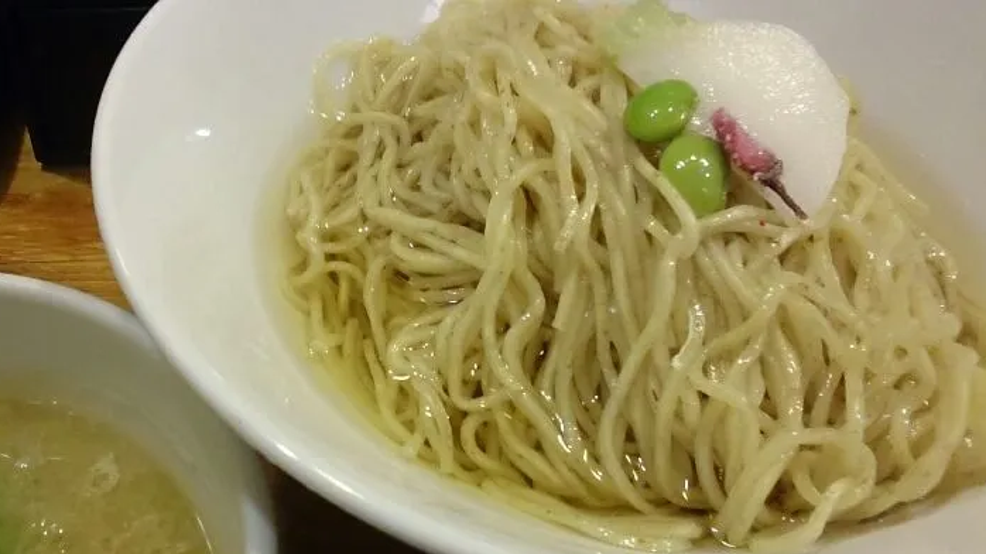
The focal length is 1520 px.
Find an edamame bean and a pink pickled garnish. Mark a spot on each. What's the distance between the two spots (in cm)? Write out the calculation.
Edamame bean: at (697, 171), depth: about 27.4 cm
Pink pickled garnish: at (752, 157), depth: about 27.3 cm
Gap across the image: about 1.0 cm
Depth gap = 27.4 - 27.3 = 0.1 cm
Straight-line distance = sqrt(gap across the image^2 + depth gap^2) = sqrt(1.0^2 + 0.1^2) = 1.0 cm
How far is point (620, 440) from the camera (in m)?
0.282
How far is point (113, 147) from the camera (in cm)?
27.2
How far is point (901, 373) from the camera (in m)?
0.278
